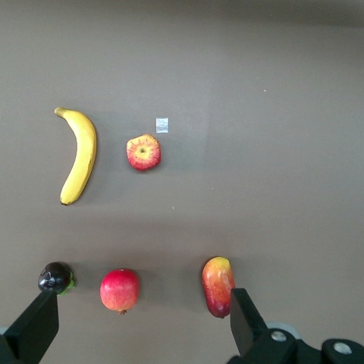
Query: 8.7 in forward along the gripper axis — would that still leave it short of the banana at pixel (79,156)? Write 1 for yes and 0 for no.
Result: 1
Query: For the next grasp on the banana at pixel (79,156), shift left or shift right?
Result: Left for the banana at pixel (79,156).
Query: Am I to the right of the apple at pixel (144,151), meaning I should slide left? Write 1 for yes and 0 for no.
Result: 1
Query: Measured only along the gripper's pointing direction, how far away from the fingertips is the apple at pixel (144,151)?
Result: Approx. 38.0 cm.
